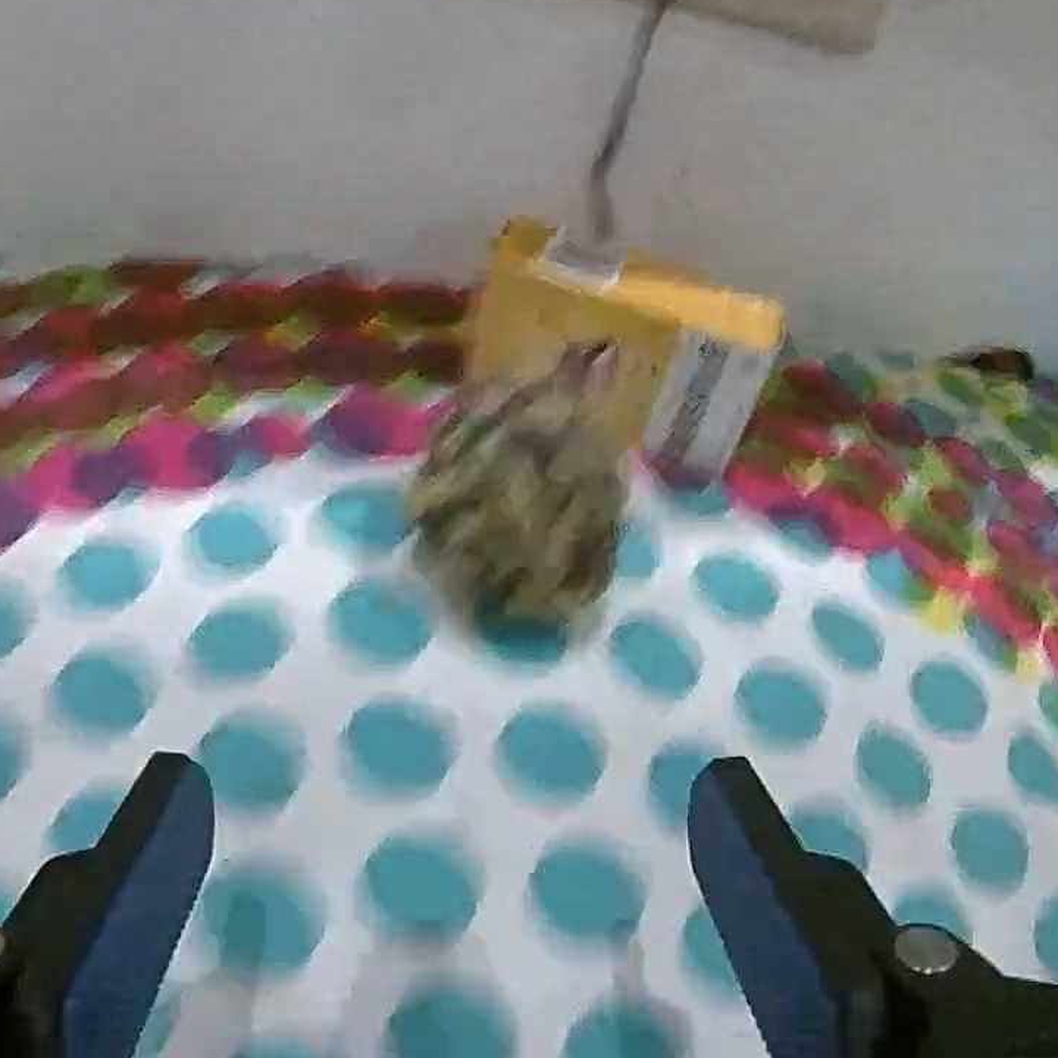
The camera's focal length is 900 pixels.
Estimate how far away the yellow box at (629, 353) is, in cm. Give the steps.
Actual size ≈ 8.5 cm
Edges: (477, 302), (757, 396)
Size in pixels = √((757 − 477)² + (396 − 302)²) = 295 px
Depth = focal length × actual size ÷ size in pixels = 900 × 8.5 ÷ 295 = 25.9 cm
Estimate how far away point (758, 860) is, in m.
0.09
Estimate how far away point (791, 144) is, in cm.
28.6
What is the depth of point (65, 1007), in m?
0.07
